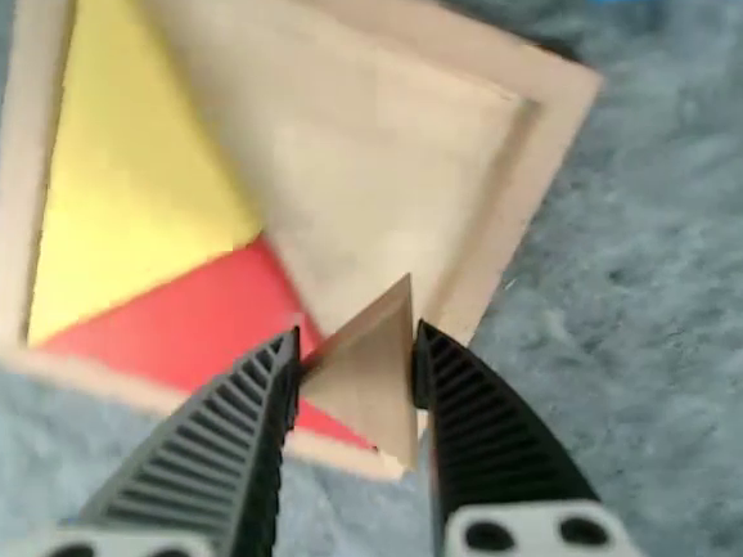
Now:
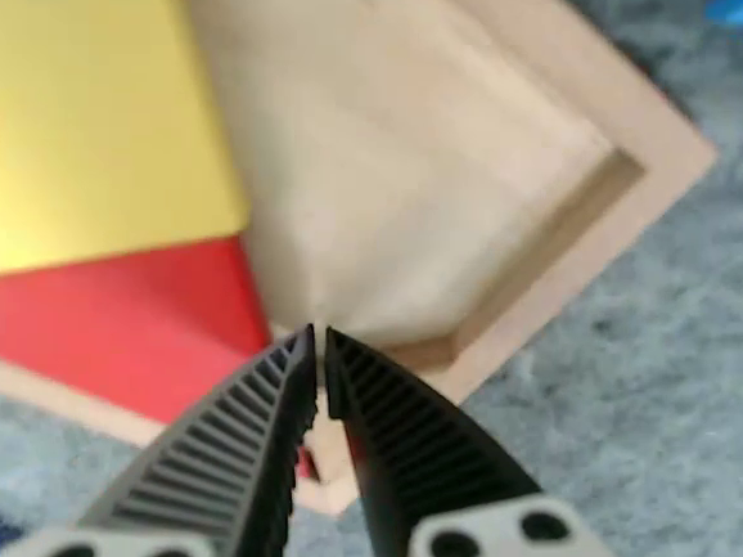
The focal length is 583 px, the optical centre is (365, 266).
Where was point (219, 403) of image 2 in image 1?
on the gripper
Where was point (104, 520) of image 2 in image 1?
on the gripper
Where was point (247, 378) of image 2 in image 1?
on the gripper
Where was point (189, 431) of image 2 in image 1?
on the gripper
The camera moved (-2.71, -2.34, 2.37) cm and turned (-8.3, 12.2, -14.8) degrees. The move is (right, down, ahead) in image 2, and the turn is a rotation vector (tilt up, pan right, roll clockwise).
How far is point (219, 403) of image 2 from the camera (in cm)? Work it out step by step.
Match in image 1: it moves with the camera, so can't triangulate
Depth by eye ≈ 9.8 cm
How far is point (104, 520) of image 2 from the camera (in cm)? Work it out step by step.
Match in image 1: it moves with the camera, so can't triangulate
Depth by eye ≈ 7.8 cm
